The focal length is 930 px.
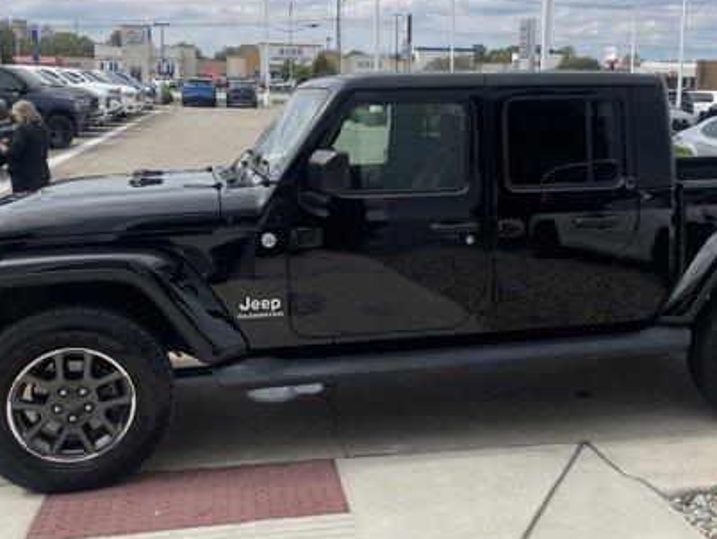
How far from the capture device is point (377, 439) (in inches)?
186

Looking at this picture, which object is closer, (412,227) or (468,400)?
(412,227)

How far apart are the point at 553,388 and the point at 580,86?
6.22 ft

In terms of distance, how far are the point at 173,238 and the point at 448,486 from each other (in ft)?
5.34

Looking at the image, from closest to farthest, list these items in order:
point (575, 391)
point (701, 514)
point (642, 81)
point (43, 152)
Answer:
1. point (701, 514)
2. point (642, 81)
3. point (575, 391)
4. point (43, 152)

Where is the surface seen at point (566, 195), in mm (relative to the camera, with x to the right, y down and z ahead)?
(999, -355, 4396)

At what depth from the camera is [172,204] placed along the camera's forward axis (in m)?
4.21

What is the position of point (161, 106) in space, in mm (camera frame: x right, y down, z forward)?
(-10577, -8819, 50771)

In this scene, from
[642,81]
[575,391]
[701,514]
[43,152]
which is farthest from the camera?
[43,152]

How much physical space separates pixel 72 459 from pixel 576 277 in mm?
2428

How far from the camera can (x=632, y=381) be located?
18.2 feet

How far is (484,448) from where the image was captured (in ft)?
15.0

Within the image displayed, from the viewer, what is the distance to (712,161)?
5984mm

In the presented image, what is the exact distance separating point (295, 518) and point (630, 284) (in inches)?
77.3

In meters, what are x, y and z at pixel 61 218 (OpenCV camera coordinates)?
(-1.28, -0.22, 4.14)

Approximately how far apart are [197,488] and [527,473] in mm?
1476

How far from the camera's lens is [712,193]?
4.52 meters

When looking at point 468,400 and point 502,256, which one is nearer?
point 502,256

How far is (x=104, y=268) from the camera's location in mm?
4024

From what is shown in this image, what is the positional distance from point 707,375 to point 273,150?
2.48 m

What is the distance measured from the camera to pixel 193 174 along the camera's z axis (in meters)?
5.22

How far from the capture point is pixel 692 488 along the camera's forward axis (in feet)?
13.3
